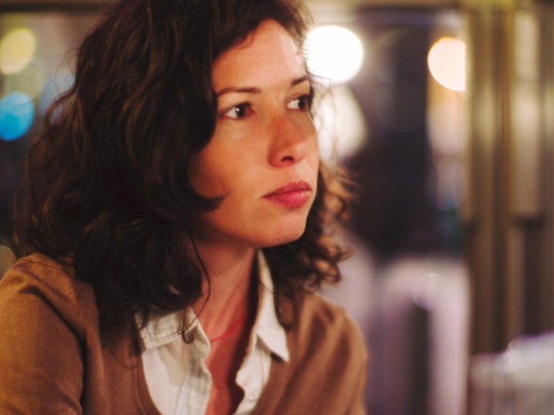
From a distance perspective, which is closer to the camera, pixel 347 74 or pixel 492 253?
pixel 492 253

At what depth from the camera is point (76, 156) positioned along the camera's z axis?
0.86m

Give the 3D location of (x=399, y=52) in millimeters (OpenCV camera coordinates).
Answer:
(578, -731, 2896)

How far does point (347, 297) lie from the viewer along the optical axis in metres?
2.72

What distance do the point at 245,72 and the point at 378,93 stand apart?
232cm

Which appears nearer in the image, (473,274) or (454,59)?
(473,274)

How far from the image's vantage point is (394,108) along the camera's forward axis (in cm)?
299

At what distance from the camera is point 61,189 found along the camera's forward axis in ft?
2.82

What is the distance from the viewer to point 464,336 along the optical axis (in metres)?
1.51

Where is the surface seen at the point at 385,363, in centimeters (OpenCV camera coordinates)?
(44, 64, 251)

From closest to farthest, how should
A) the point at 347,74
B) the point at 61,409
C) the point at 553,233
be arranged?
the point at 61,409, the point at 553,233, the point at 347,74

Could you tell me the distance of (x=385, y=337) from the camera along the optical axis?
8.41 ft

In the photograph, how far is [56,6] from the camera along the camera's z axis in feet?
3.92

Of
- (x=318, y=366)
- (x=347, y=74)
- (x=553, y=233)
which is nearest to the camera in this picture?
(x=318, y=366)

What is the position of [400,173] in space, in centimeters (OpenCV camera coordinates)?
(58, -16, 288)

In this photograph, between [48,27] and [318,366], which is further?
[48,27]

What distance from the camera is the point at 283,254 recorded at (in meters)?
1.03

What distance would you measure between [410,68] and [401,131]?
299 mm

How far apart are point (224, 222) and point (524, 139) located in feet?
3.04

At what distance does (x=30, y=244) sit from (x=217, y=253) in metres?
0.28

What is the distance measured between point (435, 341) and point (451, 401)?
0.24 meters

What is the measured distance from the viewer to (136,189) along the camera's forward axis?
84 centimetres

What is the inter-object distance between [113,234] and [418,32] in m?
2.43
